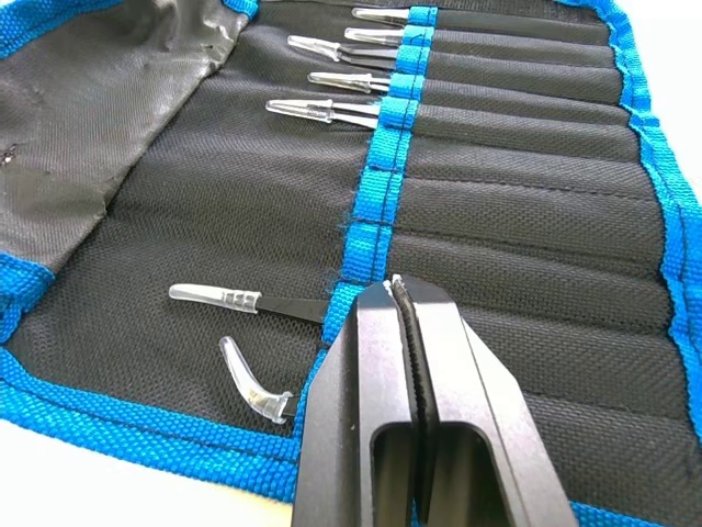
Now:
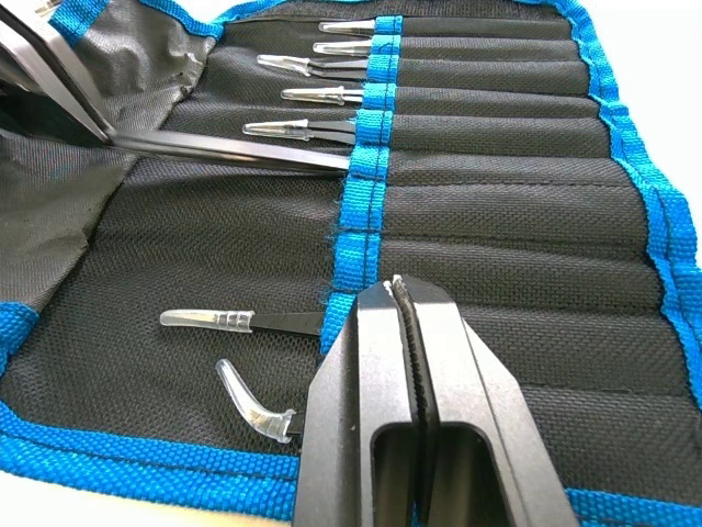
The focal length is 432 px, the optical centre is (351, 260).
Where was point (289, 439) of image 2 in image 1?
[283, 421]
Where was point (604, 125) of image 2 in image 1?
[634, 133]
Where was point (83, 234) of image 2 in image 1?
[103, 201]
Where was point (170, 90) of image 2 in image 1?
[199, 63]
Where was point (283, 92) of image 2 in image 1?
[310, 75]
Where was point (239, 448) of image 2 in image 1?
[234, 424]
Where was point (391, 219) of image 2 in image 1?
[404, 213]
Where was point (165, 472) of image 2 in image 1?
[161, 440]
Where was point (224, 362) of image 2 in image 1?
[227, 340]
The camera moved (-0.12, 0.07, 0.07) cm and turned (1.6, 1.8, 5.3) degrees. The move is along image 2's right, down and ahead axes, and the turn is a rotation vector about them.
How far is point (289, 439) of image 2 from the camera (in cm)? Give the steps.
In image 1: (283, 421)
Lens distortion: small
Without the rotation = (283, 421) rotated by (-1.6, -1.8, -5.3) degrees = (284, 442)
Disparity in x = 284 − 289 = -5 px, too small to triangulate
Depth by eye ≈ 10.2 cm
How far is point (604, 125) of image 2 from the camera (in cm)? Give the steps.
In image 1: (634, 133)
Lens distortion: small
Without the rotation = (634, 133) rotated by (-1.6, -1.8, -5.3) degrees = (601, 124)
Disparity in x = 601 − 604 = -3 px, too small to triangulate
Depth by eye ≈ 16.2 cm
